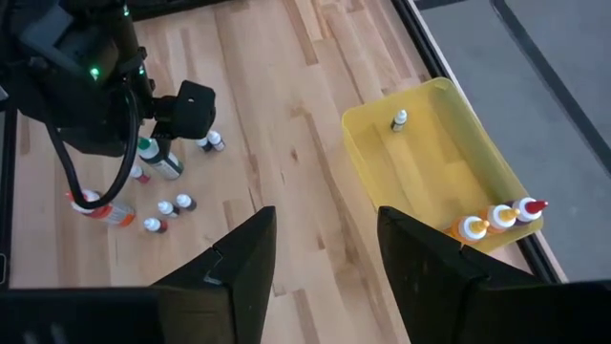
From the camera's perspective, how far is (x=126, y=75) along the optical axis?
11.67 inches

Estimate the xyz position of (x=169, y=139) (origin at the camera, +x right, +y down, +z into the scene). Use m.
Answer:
(-0.154, -0.035, 0.356)

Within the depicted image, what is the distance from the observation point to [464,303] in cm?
6.4

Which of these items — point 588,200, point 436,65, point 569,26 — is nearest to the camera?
point 436,65

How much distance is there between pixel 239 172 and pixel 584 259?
4.882ft

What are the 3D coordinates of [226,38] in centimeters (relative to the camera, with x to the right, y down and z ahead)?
(-14.8, -25.1, 59.5)

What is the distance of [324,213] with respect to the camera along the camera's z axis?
0.473 meters

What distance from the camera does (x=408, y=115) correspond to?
0.529 meters

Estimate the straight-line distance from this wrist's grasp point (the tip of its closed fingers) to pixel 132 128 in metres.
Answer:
0.255

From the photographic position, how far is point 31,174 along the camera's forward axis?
0.501 meters

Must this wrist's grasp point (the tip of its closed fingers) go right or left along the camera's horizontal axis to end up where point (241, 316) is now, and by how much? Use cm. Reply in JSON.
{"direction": "left", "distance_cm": 2.4}

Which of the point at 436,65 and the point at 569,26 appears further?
the point at 569,26

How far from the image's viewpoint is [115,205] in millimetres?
426

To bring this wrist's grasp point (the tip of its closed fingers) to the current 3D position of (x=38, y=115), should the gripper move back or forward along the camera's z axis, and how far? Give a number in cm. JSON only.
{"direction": "forward", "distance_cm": 12.7}

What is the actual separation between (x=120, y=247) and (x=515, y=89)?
1.792 m

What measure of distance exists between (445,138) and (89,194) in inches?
20.73

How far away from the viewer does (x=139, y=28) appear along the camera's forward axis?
60.8 centimetres

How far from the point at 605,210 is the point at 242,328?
1.812 m

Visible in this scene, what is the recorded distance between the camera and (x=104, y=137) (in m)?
0.278

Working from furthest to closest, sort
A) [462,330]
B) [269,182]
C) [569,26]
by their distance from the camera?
[569,26] → [269,182] → [462,330]

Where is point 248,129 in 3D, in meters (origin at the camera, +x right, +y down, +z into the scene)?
(-0.093, -0.067, 0.526)

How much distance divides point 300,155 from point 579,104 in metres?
1.714

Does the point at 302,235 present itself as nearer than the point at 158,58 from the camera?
Yes

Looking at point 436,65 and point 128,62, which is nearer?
point 128,62

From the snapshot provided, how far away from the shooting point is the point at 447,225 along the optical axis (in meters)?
0.462

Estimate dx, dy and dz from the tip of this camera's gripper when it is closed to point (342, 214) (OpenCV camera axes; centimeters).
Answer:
(4.8, 4.9, 36.3)
